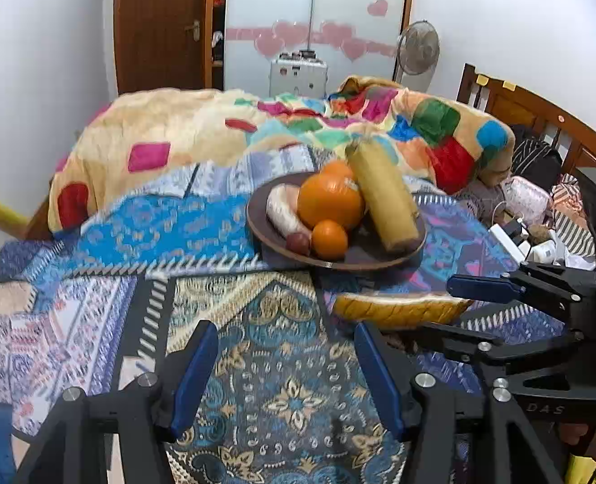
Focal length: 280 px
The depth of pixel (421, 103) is 704 mm.
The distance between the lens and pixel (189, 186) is 447 mm.
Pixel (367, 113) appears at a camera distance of 905 mm.
